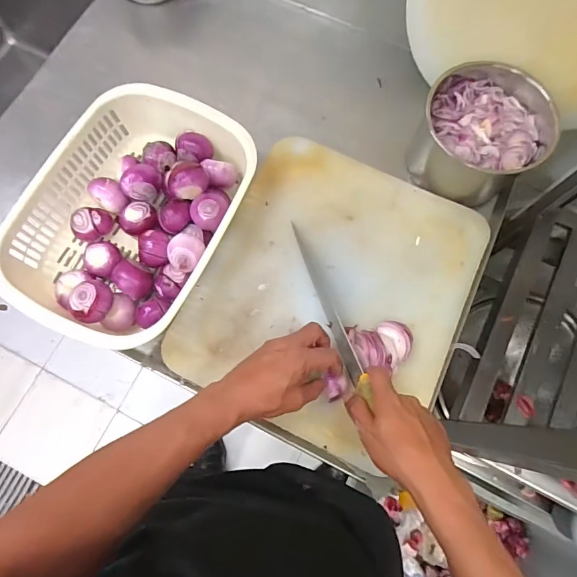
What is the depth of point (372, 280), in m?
0.544
